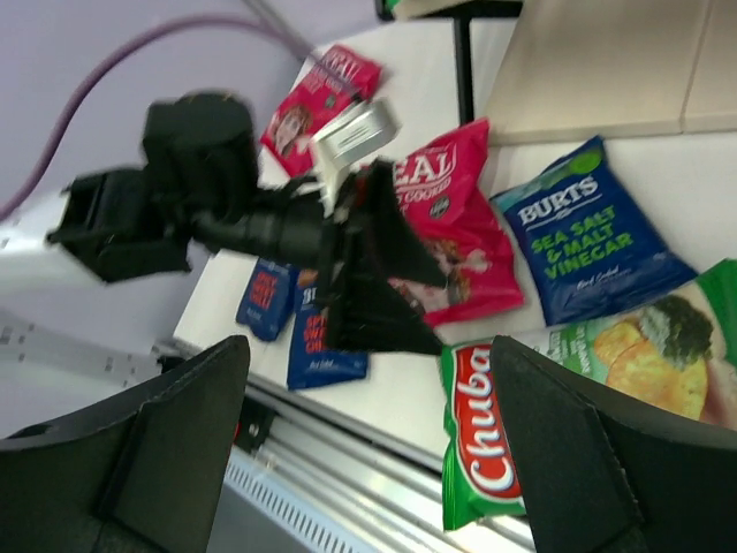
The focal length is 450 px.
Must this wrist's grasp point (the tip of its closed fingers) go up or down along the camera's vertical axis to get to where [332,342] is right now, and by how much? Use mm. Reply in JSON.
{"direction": "down", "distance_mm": 24}

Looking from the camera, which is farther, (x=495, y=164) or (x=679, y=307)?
(x=495, y=164)

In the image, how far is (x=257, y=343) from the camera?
2.338 feet

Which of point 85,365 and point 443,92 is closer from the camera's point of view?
point 85,365

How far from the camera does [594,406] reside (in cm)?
8.3

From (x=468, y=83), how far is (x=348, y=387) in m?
0.42

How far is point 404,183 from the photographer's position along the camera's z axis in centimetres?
58.7

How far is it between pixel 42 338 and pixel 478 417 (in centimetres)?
45.2

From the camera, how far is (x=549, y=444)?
9.8cm

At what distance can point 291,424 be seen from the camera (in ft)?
1.98

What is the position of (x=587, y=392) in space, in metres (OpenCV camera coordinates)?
(0.044, 0.023, 0.092)

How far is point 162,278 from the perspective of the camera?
896 millimetres

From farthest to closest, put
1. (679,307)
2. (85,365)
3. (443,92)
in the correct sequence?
(443,92) → (85,365) → (679,307)

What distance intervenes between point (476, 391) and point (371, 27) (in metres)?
0.81

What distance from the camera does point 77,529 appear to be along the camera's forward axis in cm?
6.5

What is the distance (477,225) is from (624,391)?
0.25 meters

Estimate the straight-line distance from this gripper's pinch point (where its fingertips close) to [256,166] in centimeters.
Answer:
21.1

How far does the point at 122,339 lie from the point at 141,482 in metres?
0.89

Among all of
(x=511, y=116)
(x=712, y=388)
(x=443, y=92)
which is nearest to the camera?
(x=712, y=388)

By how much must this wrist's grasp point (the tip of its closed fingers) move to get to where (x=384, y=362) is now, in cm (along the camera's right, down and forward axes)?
(1.5, 8.0, 40.8)

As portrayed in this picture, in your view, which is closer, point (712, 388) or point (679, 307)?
point (712, 388)

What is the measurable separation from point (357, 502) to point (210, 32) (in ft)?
2.94

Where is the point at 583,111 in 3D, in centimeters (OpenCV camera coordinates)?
(23.7, -19.2, 50.5)

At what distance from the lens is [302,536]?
524 millimetres

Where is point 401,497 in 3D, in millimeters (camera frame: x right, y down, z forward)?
(30, 228, 474)

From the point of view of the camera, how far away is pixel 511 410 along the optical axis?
0.12 meters

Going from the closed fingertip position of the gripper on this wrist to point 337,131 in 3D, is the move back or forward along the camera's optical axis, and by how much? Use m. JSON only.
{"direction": "forward", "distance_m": 0.139}
